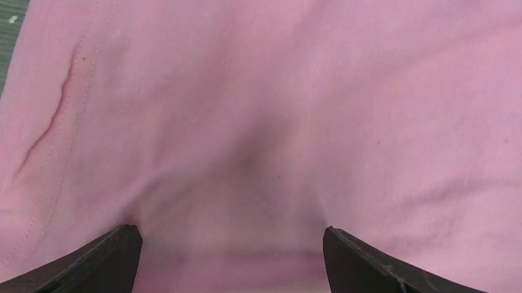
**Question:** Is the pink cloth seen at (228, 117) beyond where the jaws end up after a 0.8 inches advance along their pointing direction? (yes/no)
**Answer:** yes

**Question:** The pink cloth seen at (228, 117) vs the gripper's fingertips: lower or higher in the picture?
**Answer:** higher

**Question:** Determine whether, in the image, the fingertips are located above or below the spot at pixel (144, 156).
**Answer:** below

